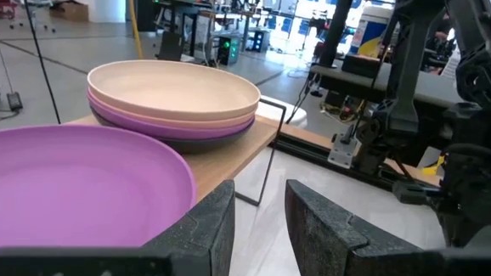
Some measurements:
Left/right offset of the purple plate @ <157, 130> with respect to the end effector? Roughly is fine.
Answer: 3 inches left.
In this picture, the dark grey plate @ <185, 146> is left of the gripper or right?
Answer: Left.
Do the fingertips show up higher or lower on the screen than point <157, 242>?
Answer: Higher.
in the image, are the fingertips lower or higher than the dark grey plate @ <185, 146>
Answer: Lower.
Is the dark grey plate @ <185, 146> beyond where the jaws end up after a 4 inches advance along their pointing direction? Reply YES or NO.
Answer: YES.
